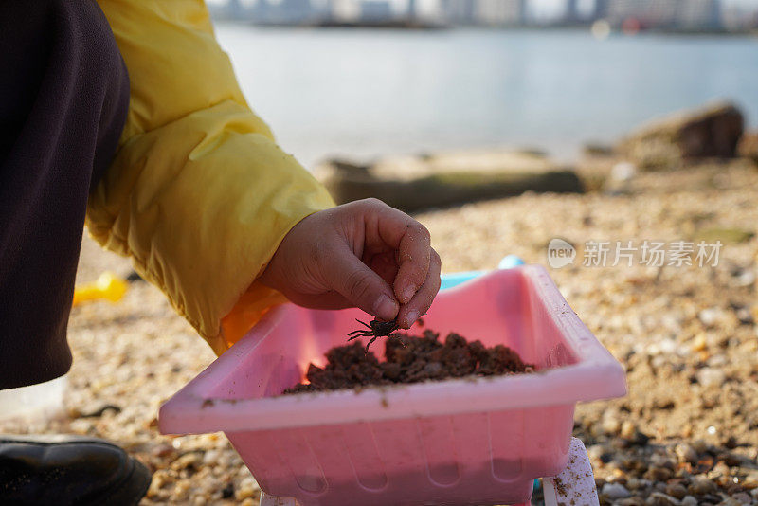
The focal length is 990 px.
1. What's the camera's distance to the yellow plastic toy (cm)? Roughly is fine. Leave out the unit.
113
